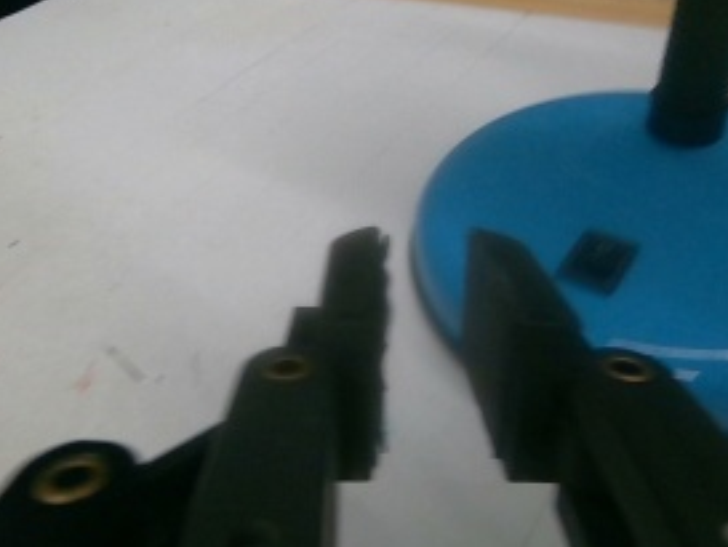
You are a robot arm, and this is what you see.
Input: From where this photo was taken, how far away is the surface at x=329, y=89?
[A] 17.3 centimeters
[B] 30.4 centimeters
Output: B
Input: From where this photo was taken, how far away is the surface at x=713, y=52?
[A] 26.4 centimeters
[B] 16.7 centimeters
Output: B
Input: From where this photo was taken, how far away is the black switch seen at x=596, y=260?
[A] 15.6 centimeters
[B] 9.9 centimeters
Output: A
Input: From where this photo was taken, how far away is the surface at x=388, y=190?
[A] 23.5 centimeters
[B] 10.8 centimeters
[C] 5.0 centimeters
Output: A
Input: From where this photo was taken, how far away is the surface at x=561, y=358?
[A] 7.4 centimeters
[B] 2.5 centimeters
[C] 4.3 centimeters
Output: A
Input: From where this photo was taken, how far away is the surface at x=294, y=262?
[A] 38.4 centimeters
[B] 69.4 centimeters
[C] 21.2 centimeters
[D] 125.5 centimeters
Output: C
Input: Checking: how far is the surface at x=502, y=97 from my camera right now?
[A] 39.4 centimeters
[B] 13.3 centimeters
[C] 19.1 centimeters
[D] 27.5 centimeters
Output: D
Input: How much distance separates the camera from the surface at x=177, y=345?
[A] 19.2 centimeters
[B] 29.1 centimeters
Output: A
